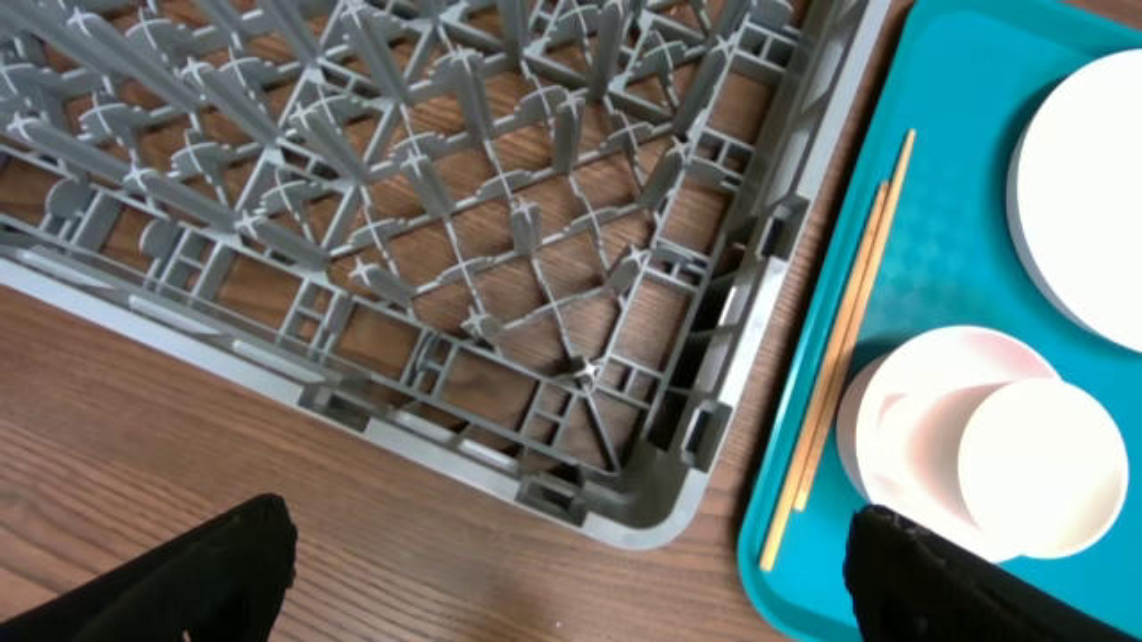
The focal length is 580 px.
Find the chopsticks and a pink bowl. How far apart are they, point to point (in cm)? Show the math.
Chopsticks: pixel (841, 357), depth ~ 33.8 cm
Pink bowl: pixel (925, 364), depth ~ 30.1 cm
Difference in the image plane ~ 2.7 cm
Depth difference = 33.8 - 30.1 = 3.7 cm
Distance = sqrt(difference in the image plane**2 + depth difference**2) = sqrt(2.7**2 + 3.7**2) = 4.6 cm
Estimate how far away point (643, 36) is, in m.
0.339
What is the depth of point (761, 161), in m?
0.322
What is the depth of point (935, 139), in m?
0.357
